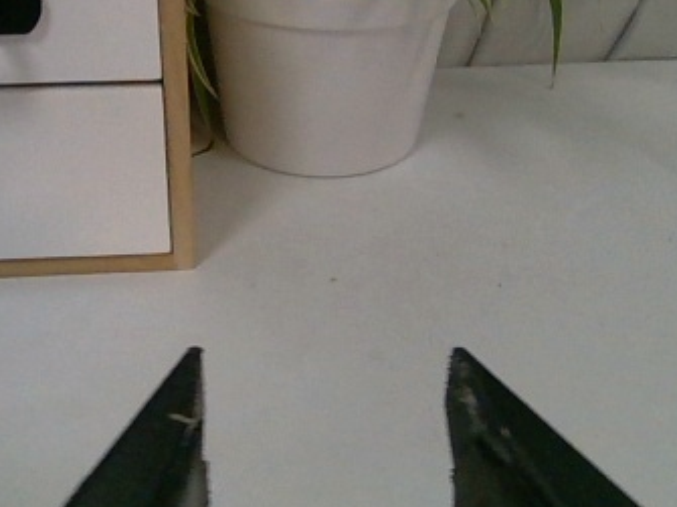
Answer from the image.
- Which has the lower depth value, pixel (95, 247) or pixel (292, 495)?
- Pixel (292, 495).
- Find the depth of pixel (673, 73). Use inches.
- ~28.1 in.
- Tell me which of pixel (659, 13) and pixel (259, 400) is more distant from the lens.
- Pixel (659, 13).
- Taking pixel (625, 358) as the closer one, how much farther is pixel (366, 95), in inches?
- ~3.3 in.
- Not the pixel distance, the real one: how far is pixel (659, 13) from pixel (366, 95), in inches?
- ~13.8 in.
